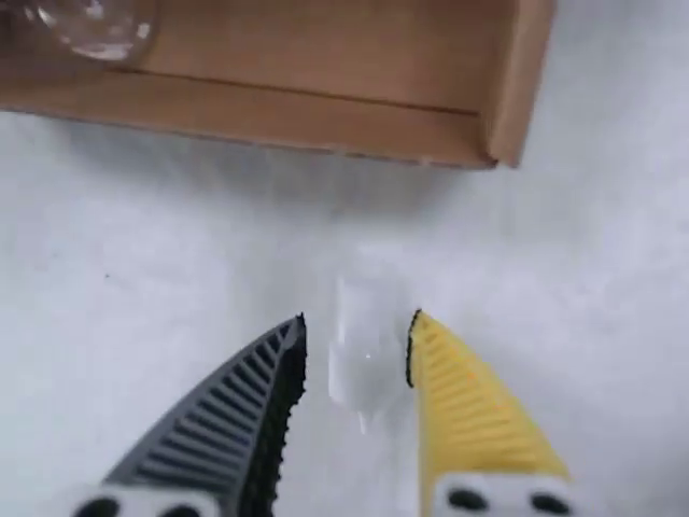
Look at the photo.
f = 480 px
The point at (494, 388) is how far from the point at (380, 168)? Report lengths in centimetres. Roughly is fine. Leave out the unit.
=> 7
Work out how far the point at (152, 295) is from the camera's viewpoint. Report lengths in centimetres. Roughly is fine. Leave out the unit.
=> 19
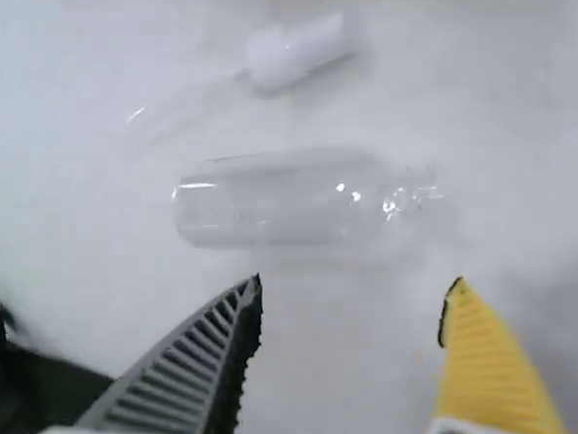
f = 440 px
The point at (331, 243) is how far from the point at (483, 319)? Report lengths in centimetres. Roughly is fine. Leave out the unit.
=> 12
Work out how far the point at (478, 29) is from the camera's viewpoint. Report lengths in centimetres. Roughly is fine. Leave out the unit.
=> 15
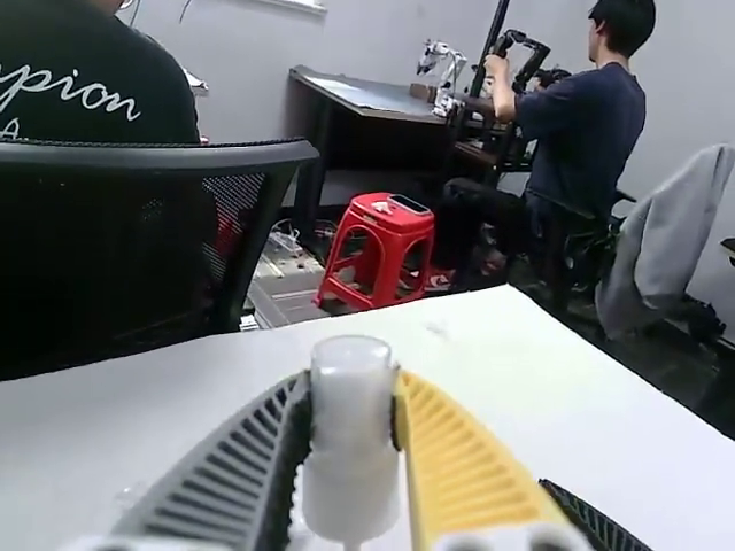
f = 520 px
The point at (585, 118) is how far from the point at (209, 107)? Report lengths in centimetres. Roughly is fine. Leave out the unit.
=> 139
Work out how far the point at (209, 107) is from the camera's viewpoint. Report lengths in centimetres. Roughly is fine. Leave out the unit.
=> 207
